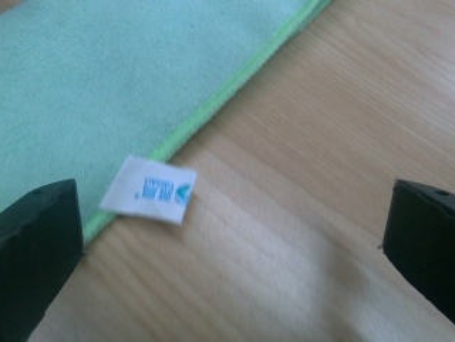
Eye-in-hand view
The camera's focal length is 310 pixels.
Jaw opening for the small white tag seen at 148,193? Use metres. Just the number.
0.021
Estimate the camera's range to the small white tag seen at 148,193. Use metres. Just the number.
0.114
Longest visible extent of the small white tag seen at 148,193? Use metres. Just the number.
0.031
